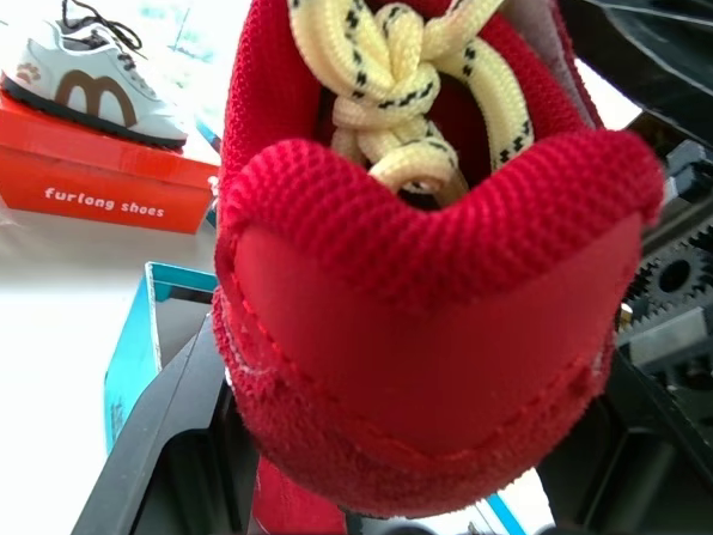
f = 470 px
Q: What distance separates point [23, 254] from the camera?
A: Somewhere near 12 inches.
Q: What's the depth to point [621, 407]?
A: I'd say 3 inches.
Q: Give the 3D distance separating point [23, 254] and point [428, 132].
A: It comes to 13 inches.
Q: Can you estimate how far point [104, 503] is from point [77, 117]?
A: approx 14 inches
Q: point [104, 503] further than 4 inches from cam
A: no
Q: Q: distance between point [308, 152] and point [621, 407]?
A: About 2 inches apart.
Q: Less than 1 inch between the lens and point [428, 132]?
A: no
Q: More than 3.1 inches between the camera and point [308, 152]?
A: no
